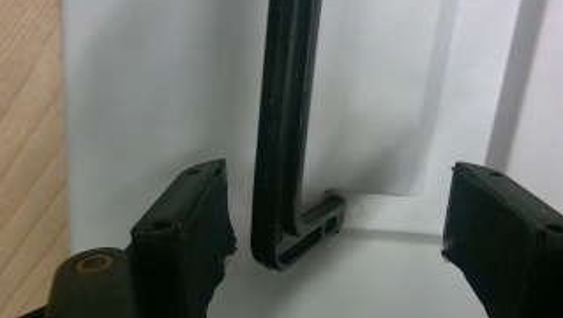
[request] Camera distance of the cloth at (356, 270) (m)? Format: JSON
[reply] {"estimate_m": null}
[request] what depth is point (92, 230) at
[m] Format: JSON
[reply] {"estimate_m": 0.144}
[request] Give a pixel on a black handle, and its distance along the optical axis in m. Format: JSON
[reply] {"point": [288, 124], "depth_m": 0.089}
